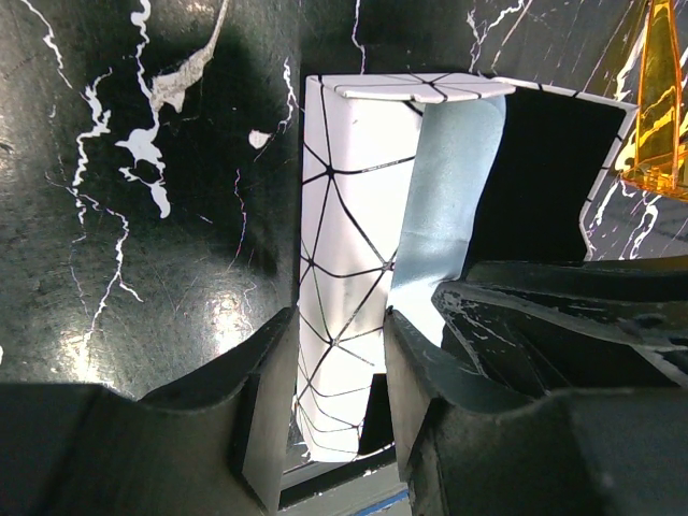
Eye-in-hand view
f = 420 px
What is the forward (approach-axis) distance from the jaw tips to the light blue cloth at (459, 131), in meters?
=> 0.043
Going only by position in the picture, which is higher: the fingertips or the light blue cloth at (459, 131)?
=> the light blue cloth at (459, 131)
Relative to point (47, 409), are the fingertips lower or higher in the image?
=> higher
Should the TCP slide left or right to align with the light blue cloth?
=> right
